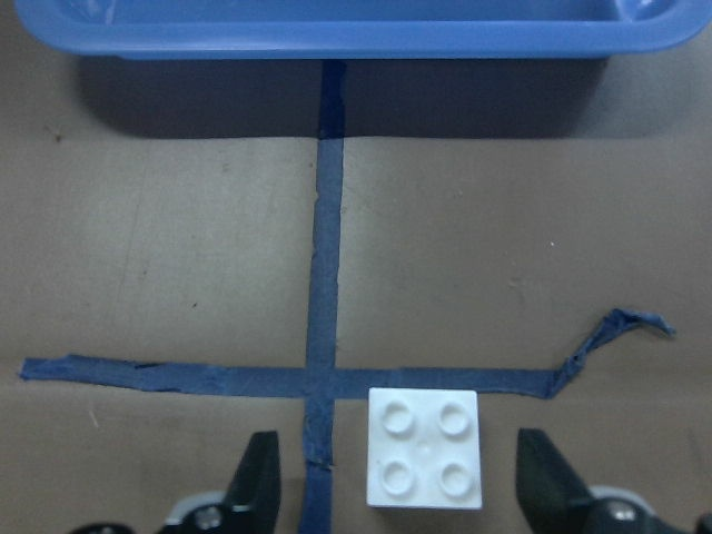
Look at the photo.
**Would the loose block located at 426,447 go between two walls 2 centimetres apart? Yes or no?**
No

